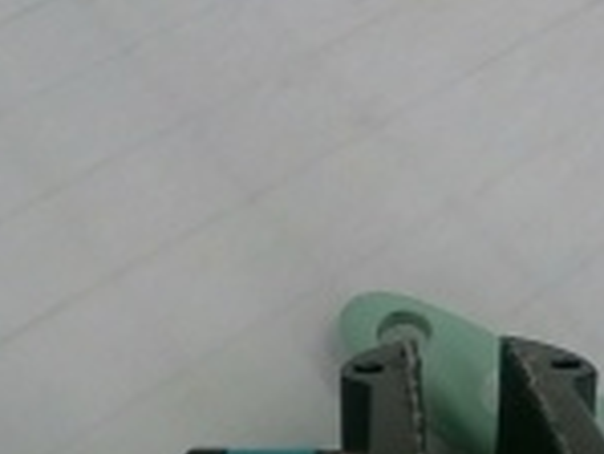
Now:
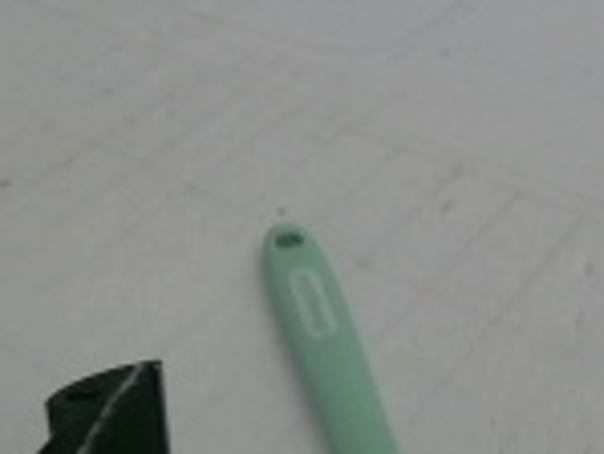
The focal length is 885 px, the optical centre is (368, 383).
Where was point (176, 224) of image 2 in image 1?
out of view
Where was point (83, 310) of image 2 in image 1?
[521, 122]
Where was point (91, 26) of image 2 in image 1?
out of view
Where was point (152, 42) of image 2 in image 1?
out of view
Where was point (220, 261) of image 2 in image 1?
out of view
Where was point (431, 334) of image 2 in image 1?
out of view
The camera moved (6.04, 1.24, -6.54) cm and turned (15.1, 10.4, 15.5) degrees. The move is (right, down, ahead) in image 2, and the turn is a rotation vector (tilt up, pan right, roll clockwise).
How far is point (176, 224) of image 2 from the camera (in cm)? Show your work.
Match in image 1: out of view, so can't triangulate
Estimated depth ≈ 23.5 cm
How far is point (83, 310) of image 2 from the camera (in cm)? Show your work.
Match in image 1: (521, 122)
Lens distortion: small
Without the rotation = (521, 122) rotated by (-15.1, -10.4, -15.5) degrees = (316, 353)
Shift in x = 316 − 83 = 233 px
Pixels from centre = 316 − 368 = -52 px
Depth = (focal length × move right − pixels from centre × move ahead) / shift = (885 × 6.04 − (-52) × (-6.54)) / 233 = (5345.4 − 340.08) / 233 = 5005.32 / 233 = 21.5 cm
